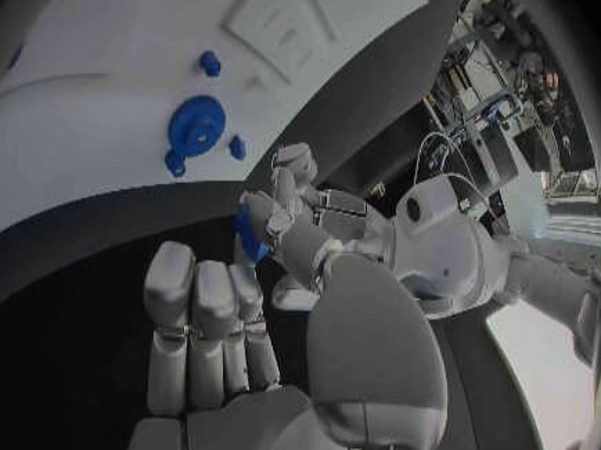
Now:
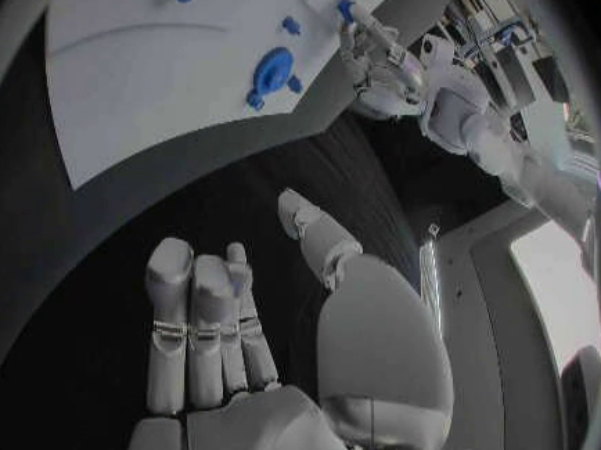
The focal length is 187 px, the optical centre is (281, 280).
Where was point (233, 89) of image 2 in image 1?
[141, 148]
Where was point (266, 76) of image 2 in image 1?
[184, 133]
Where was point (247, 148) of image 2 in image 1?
[191, 215]
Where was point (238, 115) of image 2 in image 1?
[161, 179]
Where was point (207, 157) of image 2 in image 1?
[133, 221]
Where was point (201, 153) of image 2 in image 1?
[123, 216]
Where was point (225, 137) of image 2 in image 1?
[154, 202]
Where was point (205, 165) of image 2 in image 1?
[133, 229]
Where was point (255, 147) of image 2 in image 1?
[203, 214]
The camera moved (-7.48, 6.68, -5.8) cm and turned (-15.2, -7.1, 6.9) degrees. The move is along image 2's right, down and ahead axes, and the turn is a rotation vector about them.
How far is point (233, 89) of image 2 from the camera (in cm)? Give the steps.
In image 1: (141, 148)
Lens distortion: too large to triangulate
Estimated depth ≈ 17.9 cm
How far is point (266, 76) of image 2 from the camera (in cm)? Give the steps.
In image 1: (184, 133)
Lens distortion: too large to triangulate
Estimated depth ≈ 18.2 cm
